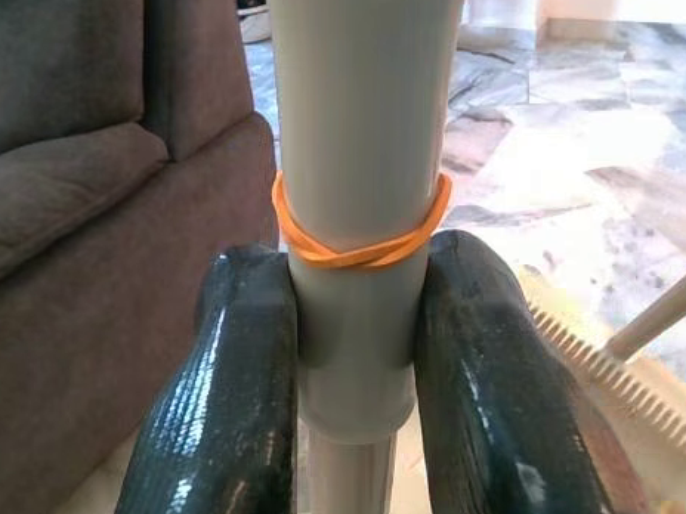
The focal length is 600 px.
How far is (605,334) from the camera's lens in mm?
429

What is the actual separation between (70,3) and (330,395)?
2.662ft

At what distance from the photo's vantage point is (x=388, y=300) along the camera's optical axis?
82mm

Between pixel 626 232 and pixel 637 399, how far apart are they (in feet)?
3.523

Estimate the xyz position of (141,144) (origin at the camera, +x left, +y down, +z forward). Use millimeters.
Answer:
(277, -155, 810)

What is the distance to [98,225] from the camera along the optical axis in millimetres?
769

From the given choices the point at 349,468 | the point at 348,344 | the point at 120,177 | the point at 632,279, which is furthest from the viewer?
the point at 632,279

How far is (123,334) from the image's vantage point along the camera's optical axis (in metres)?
0.827

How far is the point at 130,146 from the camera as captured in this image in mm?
798

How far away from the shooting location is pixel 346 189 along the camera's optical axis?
7.1cm

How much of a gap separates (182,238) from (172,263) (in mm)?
40

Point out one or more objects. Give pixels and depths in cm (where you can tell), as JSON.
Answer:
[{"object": "broom handle", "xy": [358, 108], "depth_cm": 6.6}, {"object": "orange rubber band", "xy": [354, 256]}]

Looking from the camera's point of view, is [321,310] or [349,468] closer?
[321,310]

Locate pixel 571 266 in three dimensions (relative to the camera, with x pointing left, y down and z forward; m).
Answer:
(-0.482, 0.020, 1.307)

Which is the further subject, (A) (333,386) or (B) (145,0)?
(B) (145,0)

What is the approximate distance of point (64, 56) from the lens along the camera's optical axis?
758 mm

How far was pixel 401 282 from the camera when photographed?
8.1cm

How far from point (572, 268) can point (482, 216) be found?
26.3 cm
